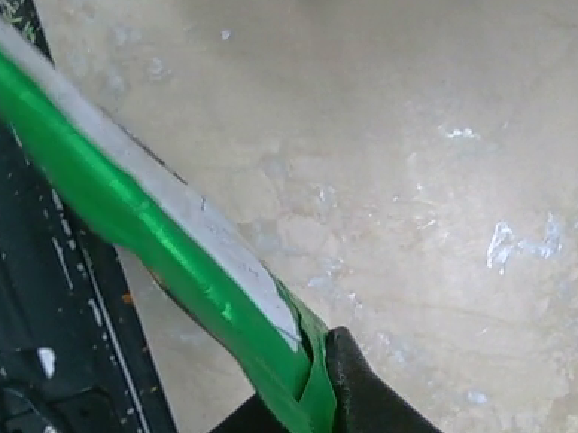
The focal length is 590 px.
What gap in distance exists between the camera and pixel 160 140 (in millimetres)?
356

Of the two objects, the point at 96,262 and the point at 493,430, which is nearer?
the point at 96,262

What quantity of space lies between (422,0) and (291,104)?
106 millimetres

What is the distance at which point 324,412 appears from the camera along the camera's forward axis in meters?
0.088

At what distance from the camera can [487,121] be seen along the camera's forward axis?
38.7 centimetres

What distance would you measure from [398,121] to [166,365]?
21.4 cm

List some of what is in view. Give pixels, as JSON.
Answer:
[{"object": "foil", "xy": [97, 192]}]

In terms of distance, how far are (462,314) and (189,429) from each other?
200mm

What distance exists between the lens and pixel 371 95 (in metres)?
0.373

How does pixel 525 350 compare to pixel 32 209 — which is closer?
pixel 32 209

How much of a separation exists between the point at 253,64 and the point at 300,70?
0.028 m

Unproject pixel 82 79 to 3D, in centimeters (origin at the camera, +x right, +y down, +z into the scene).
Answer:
(-11.6, -7.7, 34.7)

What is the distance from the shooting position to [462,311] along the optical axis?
398 millimetres

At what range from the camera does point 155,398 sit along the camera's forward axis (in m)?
0.370

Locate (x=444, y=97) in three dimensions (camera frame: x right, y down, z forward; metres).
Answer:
(0.101, -0.077, 0.381)

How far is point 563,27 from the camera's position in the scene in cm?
38.9

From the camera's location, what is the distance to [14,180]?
34.1 centimetres

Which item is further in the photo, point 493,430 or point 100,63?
point 493,430
